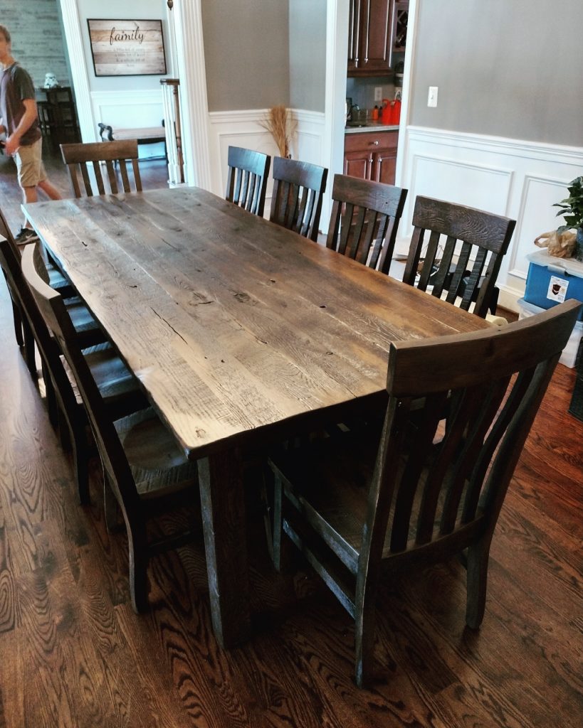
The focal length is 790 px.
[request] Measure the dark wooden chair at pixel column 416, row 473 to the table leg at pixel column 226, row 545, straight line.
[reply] It's about 0.60m.
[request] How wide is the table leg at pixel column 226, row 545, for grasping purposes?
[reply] I'd put it at 0.11m.
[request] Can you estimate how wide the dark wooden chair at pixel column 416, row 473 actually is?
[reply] Just about 0.42m.
